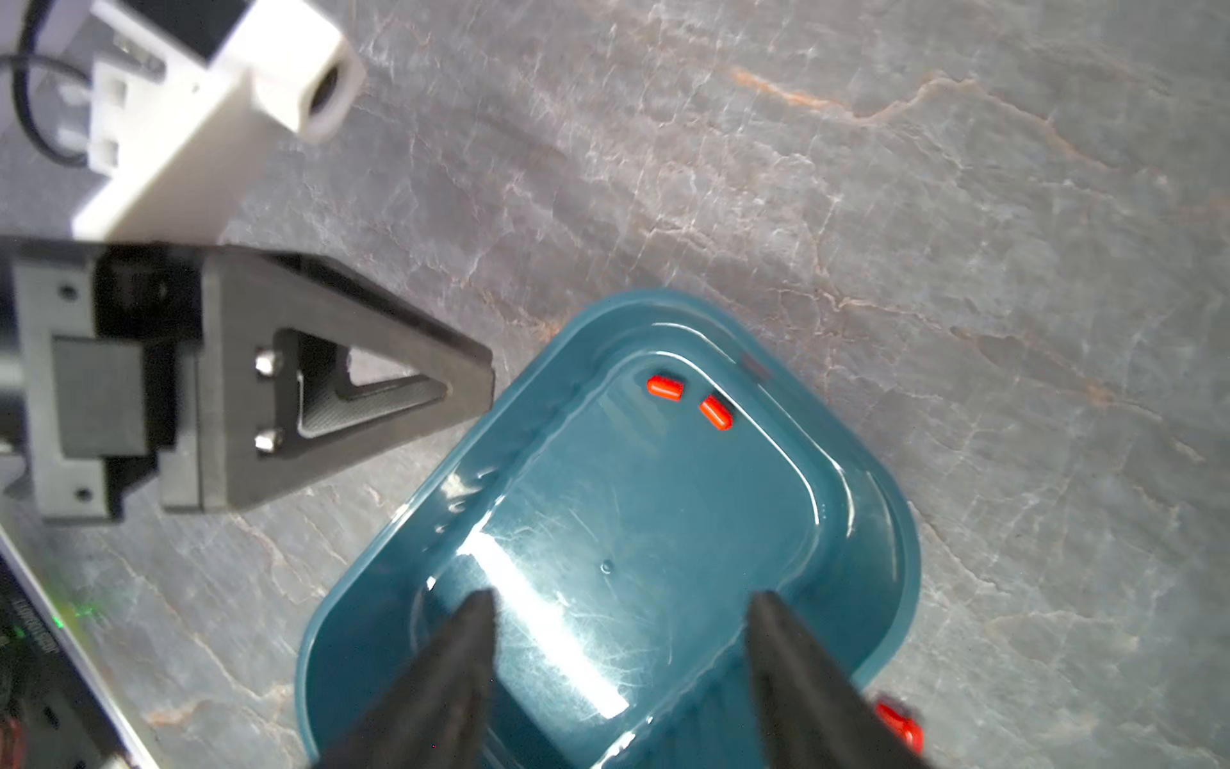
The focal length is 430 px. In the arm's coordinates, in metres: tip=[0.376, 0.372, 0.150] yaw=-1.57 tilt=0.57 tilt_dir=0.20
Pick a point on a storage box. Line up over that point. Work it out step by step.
Storage box: at (632, 533)
Where the gripper would land: (651, 505)
Offset right in the picture ≈ -0.010 m
Offset up in the picture ≈ -0.013 m
Picture right, in the arm's axes = (cos(yaw), sin(yaw)) = (cos(-1.57), sin(-1.57)) = (0.001, -1.000)
Picture up, in the arm's axes = (-sin(yaw), cos(yaw)) = (1.000, 0.001)
Move = offset right × picture right + offset up × picture up = -0.010 × (0.001, -1.000) + (-0.013) × (1.000, 0.001) = (-0.013, 0.010) m
Target = tip + move = (0.376, 0.372) + (-0.013, 0.010) = (0.363, 0.382) m
Distance to move = √((-0.013)² + 0.010²) = 0.016 m
Lined up to begin with (within 0.02 m)? 0.016 < 0.02, so yes
